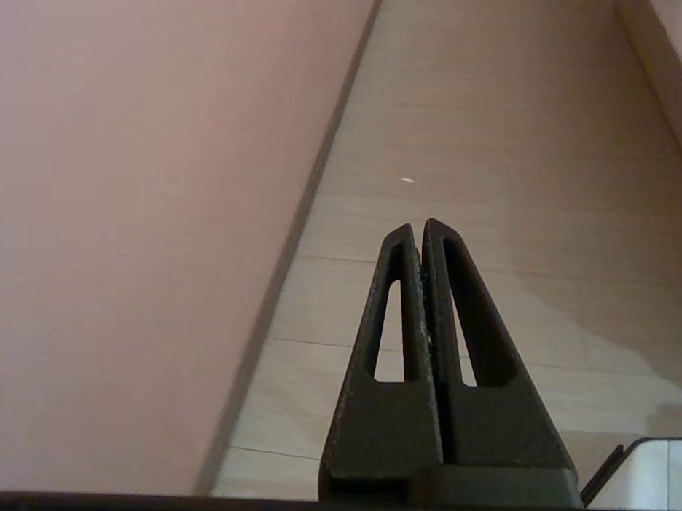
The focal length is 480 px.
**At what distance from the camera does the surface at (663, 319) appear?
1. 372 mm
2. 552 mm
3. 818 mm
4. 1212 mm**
3

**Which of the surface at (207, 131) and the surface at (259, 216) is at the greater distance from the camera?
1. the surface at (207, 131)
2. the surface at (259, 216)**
2

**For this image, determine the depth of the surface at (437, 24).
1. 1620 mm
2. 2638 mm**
1

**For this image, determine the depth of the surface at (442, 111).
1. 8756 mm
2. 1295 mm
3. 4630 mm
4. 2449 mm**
2

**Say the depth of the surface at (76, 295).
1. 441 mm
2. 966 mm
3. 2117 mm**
1

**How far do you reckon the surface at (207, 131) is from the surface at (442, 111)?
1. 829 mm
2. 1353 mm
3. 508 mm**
1

